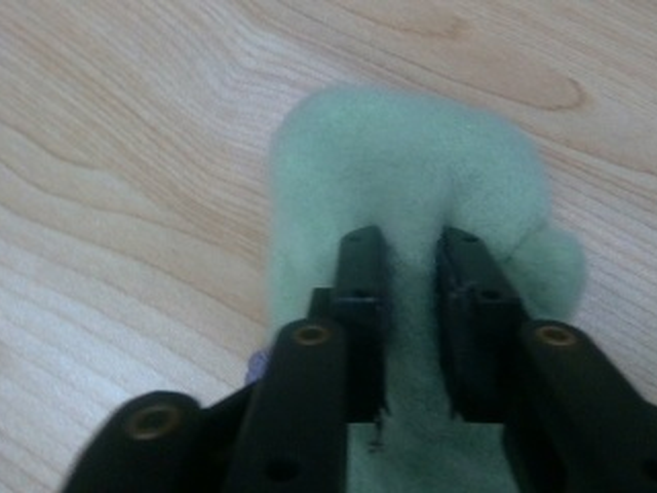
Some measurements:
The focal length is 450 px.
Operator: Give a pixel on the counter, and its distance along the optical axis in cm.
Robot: 83,155, 13.1cm
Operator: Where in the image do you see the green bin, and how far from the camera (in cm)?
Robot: I don't see the green bin anywhere in the frame.
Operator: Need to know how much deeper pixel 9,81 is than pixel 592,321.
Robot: 2.6cm, approximately.
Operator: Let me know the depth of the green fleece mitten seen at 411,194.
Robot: Roughly 9.1cm from the viewpoint.
